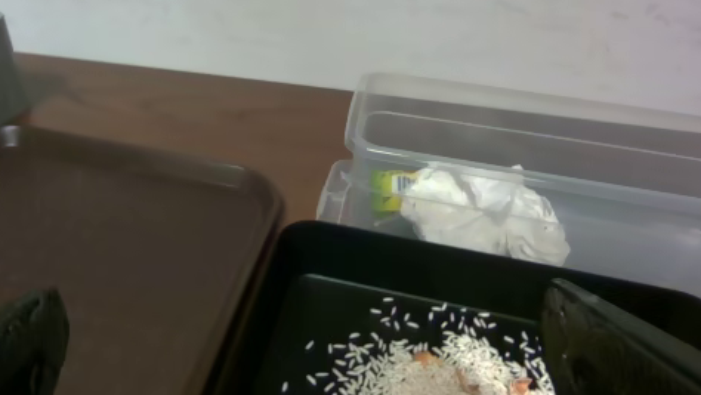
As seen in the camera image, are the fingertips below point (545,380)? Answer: No.
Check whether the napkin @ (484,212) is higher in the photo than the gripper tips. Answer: Yes.
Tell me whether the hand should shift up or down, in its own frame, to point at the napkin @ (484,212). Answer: In the gripper's own frame, pointing straight at the napkin @ (484,212) requires the gripper to move down.
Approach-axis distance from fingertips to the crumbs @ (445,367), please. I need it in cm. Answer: Something like 12.8 centimetres.
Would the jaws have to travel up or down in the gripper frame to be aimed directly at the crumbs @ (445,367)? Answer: In the gripper's frame, the vertical direction toward the crumbs @ (445,367) is down.
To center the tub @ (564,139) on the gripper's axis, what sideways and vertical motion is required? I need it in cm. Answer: The in-plane displacement from the gripper axis to the tub @ (564,139) amounts to 21.7 centimetres right and 8.1 centimetres down.
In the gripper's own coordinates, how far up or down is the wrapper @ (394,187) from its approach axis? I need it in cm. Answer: The gripper's vertical error to the wrapper @ (394,187), expressed in its own frame, is 10.9 centimetres down.
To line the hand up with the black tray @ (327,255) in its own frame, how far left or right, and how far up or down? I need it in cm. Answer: Move the gripper 2.2 centimetres right and 12.9 centimetres down.
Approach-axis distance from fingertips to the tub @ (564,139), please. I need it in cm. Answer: Something like 28.3 centimetres.
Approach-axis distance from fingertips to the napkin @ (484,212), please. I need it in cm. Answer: Something like 21.6 centimetres.
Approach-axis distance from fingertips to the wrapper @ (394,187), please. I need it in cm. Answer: Something like 25.5 centimetres.
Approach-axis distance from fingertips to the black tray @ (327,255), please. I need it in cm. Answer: Something like 19.6 centimetres.
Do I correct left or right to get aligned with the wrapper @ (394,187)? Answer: Right, as far as I can tell.
